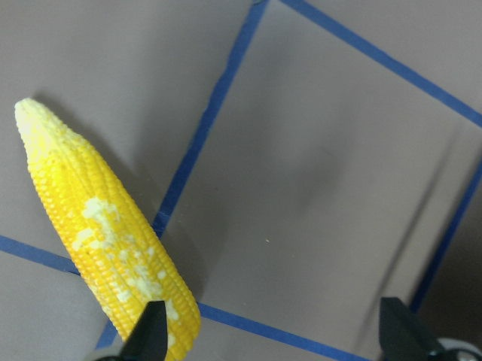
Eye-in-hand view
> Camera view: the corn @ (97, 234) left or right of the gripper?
Left.
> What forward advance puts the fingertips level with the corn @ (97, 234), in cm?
5.2 centimeters.
